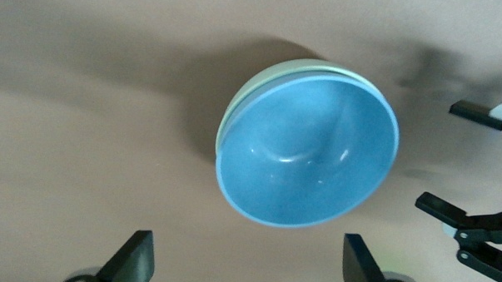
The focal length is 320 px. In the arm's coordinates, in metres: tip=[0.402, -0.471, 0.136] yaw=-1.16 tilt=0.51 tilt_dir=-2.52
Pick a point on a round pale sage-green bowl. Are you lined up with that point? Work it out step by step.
Round pale sage-green bowl: at (287, 67)
Where the gripper would land: (239, 133)
Offset right in the picture ≈ 0.037 m
Offset up in the picture ≈ 0.054 m
Picture right, in the arm's axes = (cos(yaw), sin(yaw)) = (cos(-1.16), sin(-1.16)) = (0.399, -0.917)
Picture up, in the arm's axes = (-sin(yaw), cos(yaw)) = (0.917, 0.399)
Move = offset right × picture right + offset up × picture up = 0.037 × (0.399, -0.917) + 0.054 × (0.917, 0.399) = (0.064, -0.012) m
Goal = tip + move = (0.402, -0.471) + (0.064, -0.012) = (0.466, -0.483) m
Length of the move = √(0.064² + (-0.012)²) = 0.065 m
Lined up (within 0.02 m)? 0.065 ≥ 0.02, so no
